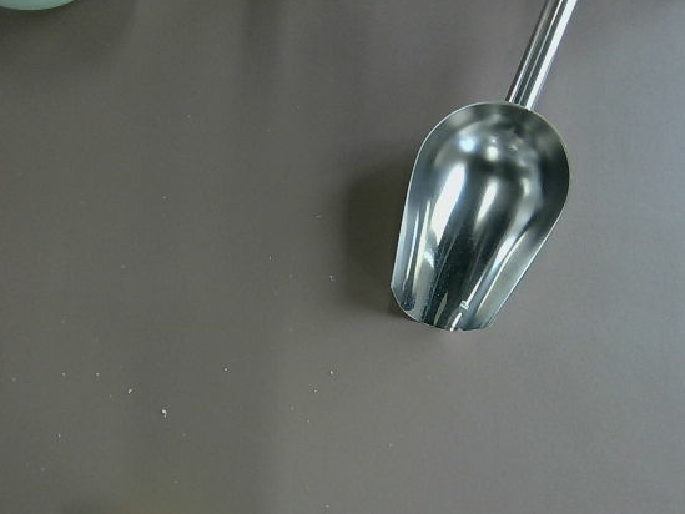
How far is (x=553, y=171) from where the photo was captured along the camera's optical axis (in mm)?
367

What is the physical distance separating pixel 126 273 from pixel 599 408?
1.096 feet

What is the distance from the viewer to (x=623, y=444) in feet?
1.263

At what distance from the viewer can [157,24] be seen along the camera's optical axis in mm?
412

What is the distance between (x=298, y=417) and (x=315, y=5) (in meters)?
0.288

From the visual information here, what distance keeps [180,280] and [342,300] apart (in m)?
0.111

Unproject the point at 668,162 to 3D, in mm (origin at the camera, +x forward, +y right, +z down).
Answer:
(406, 230, -67)

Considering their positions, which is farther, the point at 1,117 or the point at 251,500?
the point at 1,117

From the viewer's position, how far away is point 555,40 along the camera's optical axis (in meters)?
0.363

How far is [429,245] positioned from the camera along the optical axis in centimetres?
37.8

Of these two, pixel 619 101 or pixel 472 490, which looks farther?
pixel 619 101

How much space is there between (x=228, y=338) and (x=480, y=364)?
172 millimetres

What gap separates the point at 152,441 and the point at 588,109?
0.377 m

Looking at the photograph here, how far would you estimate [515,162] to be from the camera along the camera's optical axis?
38.0 centimetres

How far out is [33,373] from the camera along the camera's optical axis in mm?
385

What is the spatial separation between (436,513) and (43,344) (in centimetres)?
28.5

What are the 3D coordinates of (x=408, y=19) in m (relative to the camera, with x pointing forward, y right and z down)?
(0.414, 0.047, -0.169)

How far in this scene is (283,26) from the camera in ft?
1.353

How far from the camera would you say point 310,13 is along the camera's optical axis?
0.414 metres

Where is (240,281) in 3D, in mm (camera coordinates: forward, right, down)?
(393, -70, 17)
